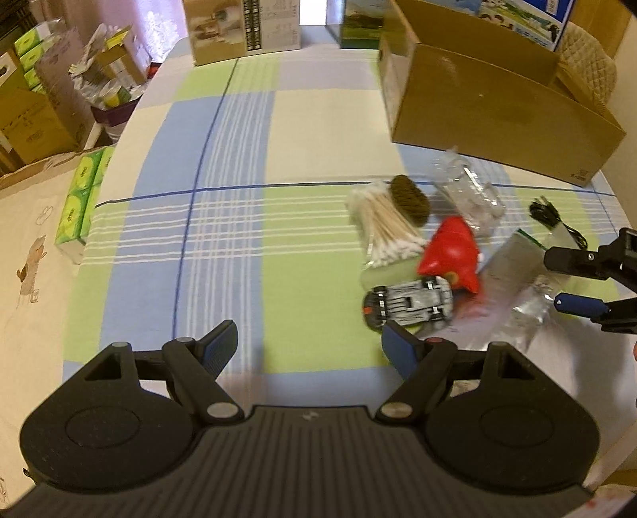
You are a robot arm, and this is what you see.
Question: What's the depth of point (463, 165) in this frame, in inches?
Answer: 8.5 inches

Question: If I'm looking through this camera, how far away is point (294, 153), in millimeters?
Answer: 299 millimeters

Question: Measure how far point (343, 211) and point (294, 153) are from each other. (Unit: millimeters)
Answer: 88 millimeters

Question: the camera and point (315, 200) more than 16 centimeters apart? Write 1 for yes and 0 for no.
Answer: 1

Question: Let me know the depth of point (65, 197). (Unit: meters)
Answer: 0.615 meters

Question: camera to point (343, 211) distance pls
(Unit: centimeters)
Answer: 26.6 centimeters

